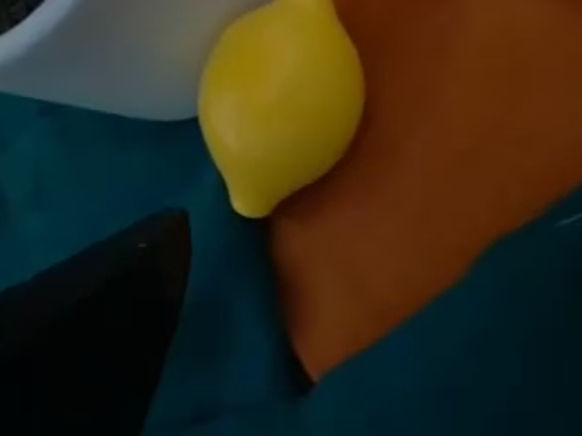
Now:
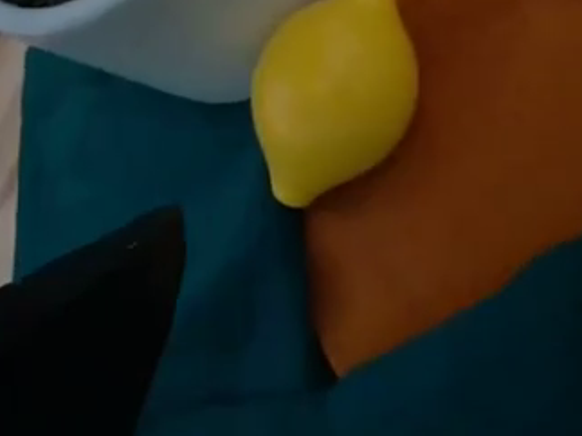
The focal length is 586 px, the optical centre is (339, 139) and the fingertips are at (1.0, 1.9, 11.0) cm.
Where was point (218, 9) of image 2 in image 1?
[153, 28]
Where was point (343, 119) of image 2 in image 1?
[290, 125]
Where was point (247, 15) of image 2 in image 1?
[185, 30]
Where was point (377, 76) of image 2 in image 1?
[322, 77]
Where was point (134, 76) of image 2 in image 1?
[80, 103]
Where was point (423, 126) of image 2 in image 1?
[372, 125]
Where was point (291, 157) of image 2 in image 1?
[244, 167]
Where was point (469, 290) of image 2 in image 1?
[431, 286]
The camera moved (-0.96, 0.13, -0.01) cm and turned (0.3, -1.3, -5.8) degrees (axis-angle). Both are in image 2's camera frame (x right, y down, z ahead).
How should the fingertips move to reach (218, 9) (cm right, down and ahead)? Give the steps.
Match in image 1: (153, 28)
Lens distortion: small
With the camera's turn undone = (153, 28) rotated by (-0.3, 1.3, 5.8) degrees = (180, 14)
Disparity in x = 180 - 218 = -38 px
Pixels from centre = 180 - 339 = -159 px
Depth = (focal length * move right - pixels from centre * move ahead) / disparity = (586 * (-0.96) - (-159) * (-0.01)) / (-38) = (-562.56 - 1.59) / (-38) = -564.15 / (-38) = 14.8 cm
Right of the camera = (x - centre x) * depth / focal length = (218 - 339) * 14.8 / 586 = -3.1 cm
Down from the camera = (y - centre y) * depth / focal length = (9 - 139) * 14.8 / 586 = -3.3 cm
Offset = (right, down, depth) - fingertips = (-3.1, -3.3, 14.8) - (1.0, 1.9, 11.0) = (-4.1, -5.2, 3.8) cm
Would the fingertips close on that exact spot? no
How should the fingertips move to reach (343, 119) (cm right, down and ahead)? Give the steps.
Match in image 1: (290, 125)
Lens distortion: small
With the camera's turn undone = (290, 125) rotated by (-0.3, 1.3, 5.8) degrees = (305, 124)
Disparity in x = 305 - 343 = -38 px
Pixels from centre = 305 - 339 = -34 px
Depth = (focal length * move right - pixels from centre * move ahead) / disparity = (586 * (-0.96) - (-34) * (-0.01)) / (-38) = (-562.56 - 0.34) / (-38) = -562.9 / (-38) = 14.8 cm
Right of the camera = (x - centre x) * depth / focal length = (343 - 339) * 14.8 / 586 = 0.1 cm
Down from the camera = (y - centre y) * depth / focal length = (119 - 139) * 14.8 / 586 = -0.5 cm
Offset = (right, down, depth) - fingertips = (0.1, -0.5, 14.8) - (1.0, 1.9, 11.0) = (-0.9, -2.4, 3.8) cm
Would the fingertips close on that exact spot? no
